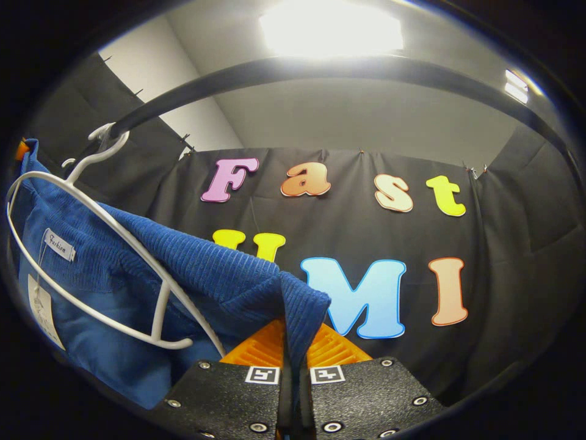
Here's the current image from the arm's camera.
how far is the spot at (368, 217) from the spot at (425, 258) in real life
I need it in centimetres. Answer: Around 27.8 centimetres.
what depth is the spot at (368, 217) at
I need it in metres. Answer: Around 0.694 metres.
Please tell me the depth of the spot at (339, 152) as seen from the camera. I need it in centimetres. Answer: Around 95.2 centimetres.
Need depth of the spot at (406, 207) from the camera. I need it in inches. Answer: Around 27.3 inches.
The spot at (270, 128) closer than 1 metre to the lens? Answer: No.
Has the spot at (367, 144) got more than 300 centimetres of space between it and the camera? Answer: No.
